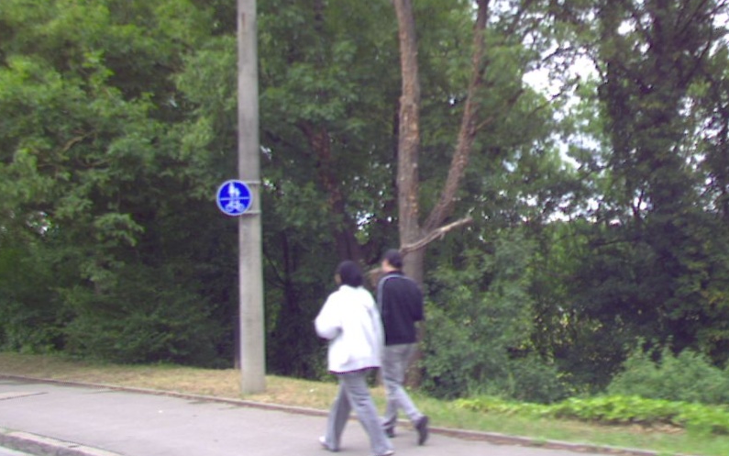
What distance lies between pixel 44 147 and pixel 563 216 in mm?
13486

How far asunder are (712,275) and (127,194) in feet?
40.5

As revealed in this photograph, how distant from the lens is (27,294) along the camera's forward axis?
76.4 feet

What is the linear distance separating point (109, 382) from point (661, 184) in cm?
1172

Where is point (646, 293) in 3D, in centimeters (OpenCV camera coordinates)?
(669, 150, 2100)

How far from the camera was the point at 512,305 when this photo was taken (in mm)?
13113

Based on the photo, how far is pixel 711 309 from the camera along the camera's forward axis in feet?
63.2

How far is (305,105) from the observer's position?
15319 millimetres

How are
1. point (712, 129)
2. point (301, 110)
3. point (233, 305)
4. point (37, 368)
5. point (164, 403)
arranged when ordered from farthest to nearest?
point (233, 305), point (712, 129), point (37, 368), point (301, 110), point (164, 403)

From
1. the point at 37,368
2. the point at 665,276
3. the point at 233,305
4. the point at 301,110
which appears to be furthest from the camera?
the point at 233,305

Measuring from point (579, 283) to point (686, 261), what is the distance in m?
4.34

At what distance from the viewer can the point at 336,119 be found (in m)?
14.9

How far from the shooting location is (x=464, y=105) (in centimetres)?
1691

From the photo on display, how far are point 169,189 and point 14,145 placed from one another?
2465 mm

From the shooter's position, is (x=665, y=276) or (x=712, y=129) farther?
(x=712, y=129)

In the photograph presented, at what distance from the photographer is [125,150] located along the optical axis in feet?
48.3

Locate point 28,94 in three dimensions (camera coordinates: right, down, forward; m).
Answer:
(-5.32, -2.05, 15.66)

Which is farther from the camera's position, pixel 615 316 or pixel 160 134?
pixel 615 316

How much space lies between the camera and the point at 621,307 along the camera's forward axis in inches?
879

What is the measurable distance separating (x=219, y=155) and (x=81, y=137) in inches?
104

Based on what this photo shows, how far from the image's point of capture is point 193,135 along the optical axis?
14.7m

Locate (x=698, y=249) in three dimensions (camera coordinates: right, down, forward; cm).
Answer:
(737, 45, 1946)

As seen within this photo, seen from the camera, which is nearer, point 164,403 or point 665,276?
point 164,403
